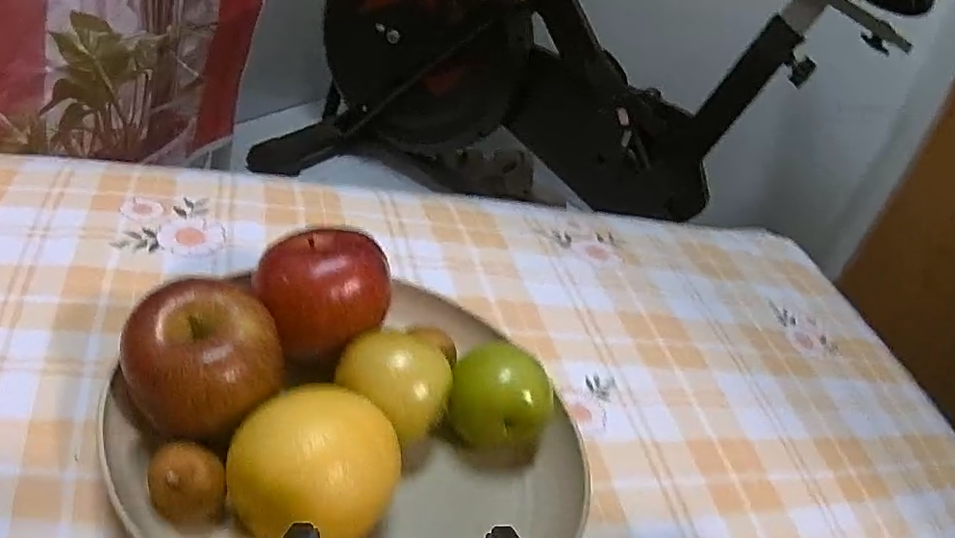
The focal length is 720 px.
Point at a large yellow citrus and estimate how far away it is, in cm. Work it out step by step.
Position in the image: (318, 456)
Edges: (228, 451), (397, 479)
Span in pixels = sqrt((397 - 228)**2 + (479 - 451)**2) = 171 px
Actual span ~ 5.8 cm
Depth = focal length * actual span / span in pixels = 720 * 5.8 / 171 = 24.4 cm
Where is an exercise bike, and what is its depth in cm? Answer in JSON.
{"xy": [431, 12], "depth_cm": 123.9}
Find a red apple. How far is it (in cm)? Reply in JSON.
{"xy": [324, 282], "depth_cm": 28.9}
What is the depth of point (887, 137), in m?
1.087
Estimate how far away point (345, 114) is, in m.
1.468
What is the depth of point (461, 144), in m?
1.380
